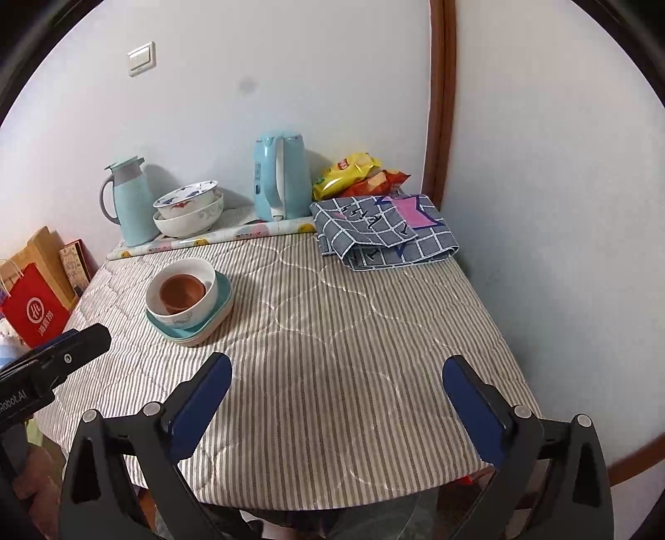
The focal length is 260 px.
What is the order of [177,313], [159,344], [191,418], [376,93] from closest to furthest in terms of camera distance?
[191,418]
[177,313]
[159,344]
[376,93]

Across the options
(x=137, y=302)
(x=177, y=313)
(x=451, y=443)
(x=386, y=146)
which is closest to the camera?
(x=451, y=443)

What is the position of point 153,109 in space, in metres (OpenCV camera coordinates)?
(-0.506, -0.479, 0.439)

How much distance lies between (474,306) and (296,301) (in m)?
0.304

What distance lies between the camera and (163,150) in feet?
1.726

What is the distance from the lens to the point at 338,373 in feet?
1.024

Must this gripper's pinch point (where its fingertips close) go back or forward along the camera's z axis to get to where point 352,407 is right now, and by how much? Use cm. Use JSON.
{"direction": "forward", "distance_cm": 14.9}

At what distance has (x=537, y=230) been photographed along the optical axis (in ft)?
1.186

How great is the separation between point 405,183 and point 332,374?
0.629m

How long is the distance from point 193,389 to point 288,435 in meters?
0.220

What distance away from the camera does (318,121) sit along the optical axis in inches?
22.56

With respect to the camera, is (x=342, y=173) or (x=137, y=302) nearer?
(x=137, y=302)

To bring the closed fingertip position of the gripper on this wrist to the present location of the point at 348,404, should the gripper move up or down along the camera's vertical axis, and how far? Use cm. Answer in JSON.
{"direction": "down", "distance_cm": 10.8}

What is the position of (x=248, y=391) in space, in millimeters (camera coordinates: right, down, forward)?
(-113, 136, 289)

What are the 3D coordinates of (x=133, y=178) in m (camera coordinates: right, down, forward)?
(-0.526, -0.269, 0.460)

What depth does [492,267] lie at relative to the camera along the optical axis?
0.522 m

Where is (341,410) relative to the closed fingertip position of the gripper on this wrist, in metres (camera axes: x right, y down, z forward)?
(0.003, 0.113, 0.146)

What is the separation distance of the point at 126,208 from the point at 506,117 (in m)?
0.914

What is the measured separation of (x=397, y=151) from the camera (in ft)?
2.150

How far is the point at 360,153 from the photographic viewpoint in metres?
0.597

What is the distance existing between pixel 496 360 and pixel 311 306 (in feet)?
0.986

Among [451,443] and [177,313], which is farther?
[177,313]

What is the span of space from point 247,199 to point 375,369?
59.5 cm

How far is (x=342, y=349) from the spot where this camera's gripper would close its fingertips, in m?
0.218

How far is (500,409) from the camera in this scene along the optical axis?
67mm

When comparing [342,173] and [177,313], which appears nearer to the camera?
[177,313]

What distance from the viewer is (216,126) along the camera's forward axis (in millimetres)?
529
